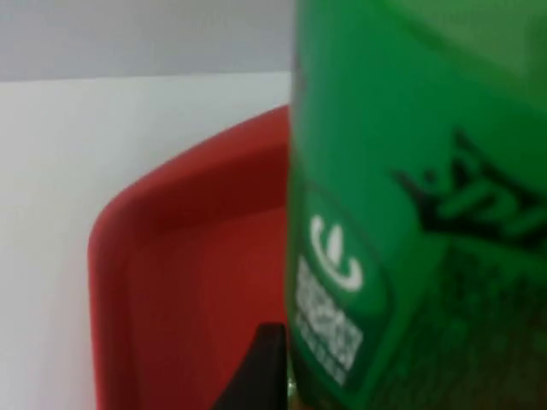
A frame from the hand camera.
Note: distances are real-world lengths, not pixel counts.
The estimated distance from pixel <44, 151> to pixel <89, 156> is 2 cm.
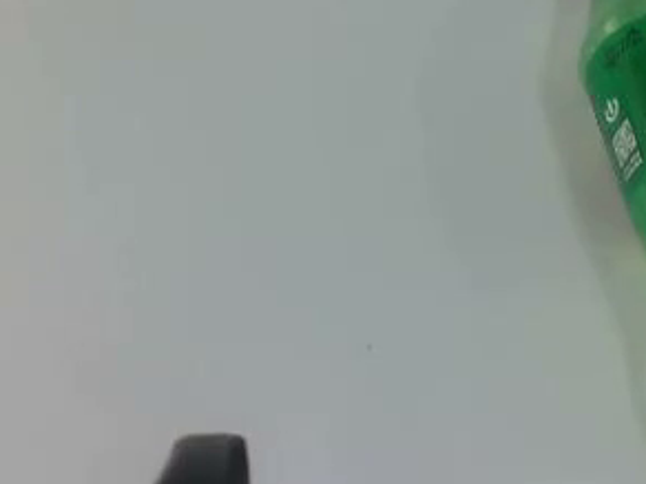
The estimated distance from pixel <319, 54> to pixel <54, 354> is 16 cm.
